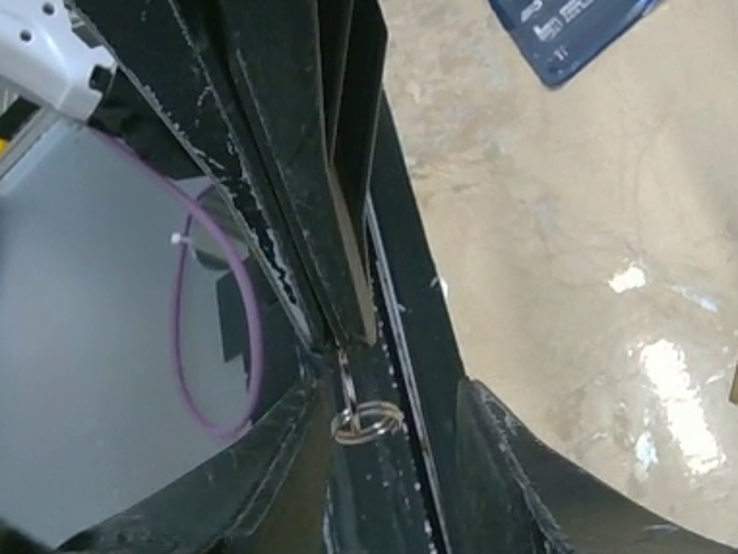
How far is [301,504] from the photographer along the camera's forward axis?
0.10 metres

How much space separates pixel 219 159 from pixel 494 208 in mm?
292

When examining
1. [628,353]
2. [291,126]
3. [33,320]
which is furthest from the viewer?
[33,320]

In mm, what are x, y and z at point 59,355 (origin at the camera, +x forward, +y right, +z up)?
(672, -271, -69)

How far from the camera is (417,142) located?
466 mm

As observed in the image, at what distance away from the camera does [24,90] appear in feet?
1.34

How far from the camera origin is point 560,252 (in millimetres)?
373

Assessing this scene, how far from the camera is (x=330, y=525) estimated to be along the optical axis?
40.9 cm

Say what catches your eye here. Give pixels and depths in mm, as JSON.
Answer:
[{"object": "key", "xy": [365, 419], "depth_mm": 161}]

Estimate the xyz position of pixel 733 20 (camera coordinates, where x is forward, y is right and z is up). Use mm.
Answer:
(350, 170, 120)

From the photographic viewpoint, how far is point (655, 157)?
0.35 m

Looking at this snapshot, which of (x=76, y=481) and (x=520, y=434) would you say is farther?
(x=76, y=481)

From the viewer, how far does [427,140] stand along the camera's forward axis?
1.510ft

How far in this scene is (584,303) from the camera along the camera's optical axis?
356mm

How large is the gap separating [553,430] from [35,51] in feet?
1.04

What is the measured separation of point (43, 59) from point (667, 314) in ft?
1.08

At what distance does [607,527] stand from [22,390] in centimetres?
72.0

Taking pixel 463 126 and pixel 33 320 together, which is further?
pixel 33 320
